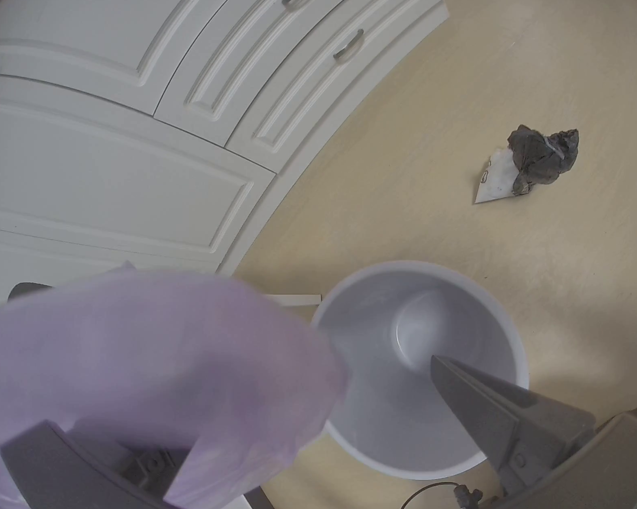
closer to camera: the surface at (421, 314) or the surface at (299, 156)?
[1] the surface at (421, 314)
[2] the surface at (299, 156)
[1]
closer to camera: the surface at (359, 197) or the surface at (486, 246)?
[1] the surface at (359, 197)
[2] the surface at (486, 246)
[2]
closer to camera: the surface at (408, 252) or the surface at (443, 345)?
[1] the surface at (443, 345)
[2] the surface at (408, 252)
[1]
